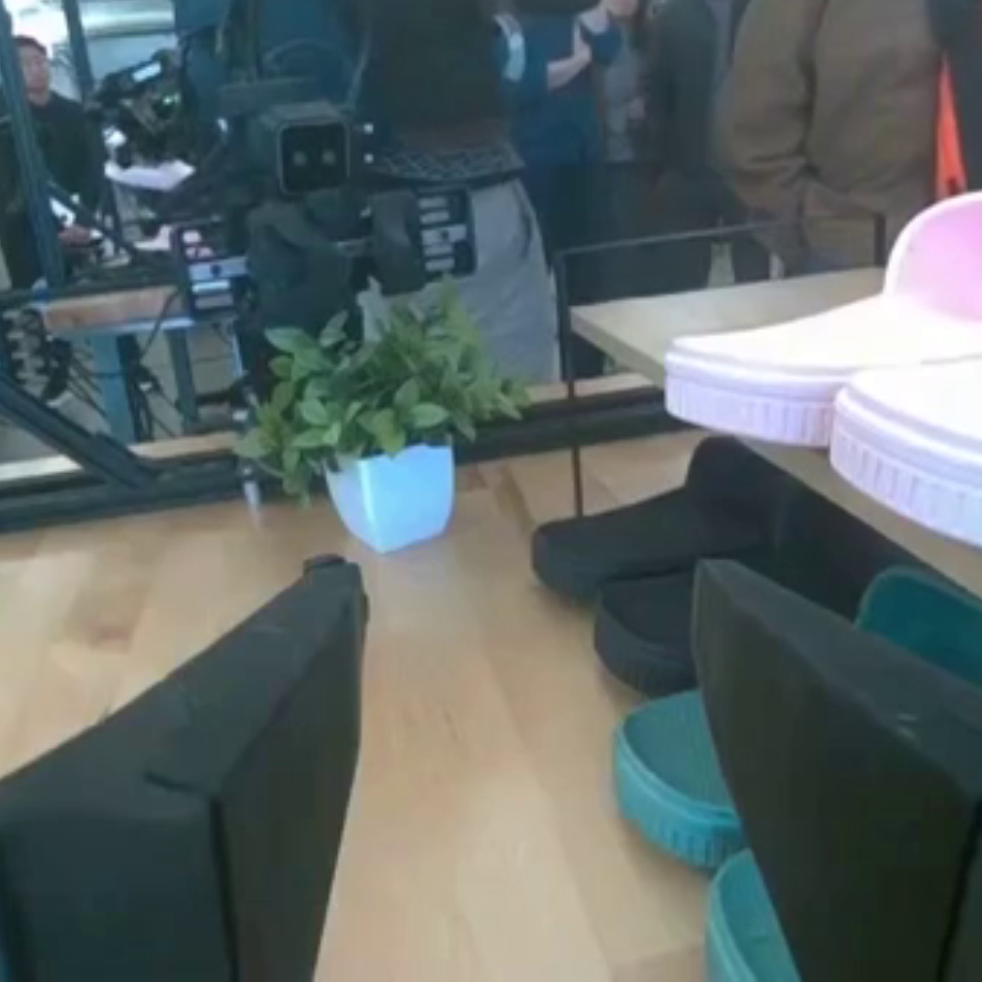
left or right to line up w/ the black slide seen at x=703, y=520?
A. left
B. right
B
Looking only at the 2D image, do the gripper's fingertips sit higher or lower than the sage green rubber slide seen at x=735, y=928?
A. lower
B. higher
B
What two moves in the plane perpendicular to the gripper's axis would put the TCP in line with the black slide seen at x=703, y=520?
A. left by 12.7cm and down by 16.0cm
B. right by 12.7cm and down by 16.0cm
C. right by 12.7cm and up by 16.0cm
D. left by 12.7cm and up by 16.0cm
B
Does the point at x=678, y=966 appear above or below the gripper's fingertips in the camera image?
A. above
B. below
B
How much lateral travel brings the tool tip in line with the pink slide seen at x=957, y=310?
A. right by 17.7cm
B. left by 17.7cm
A
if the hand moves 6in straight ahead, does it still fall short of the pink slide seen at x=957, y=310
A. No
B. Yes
B
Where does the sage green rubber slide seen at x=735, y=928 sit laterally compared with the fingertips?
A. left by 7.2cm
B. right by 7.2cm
B
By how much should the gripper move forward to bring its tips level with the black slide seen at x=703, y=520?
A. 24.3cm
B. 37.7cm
B
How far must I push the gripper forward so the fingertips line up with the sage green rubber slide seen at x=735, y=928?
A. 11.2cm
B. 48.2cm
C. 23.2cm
A
